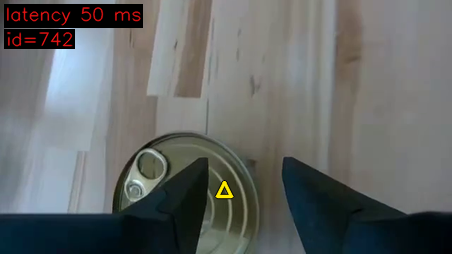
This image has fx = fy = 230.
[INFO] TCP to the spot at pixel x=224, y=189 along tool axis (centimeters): 1.4
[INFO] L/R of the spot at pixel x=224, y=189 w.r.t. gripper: left
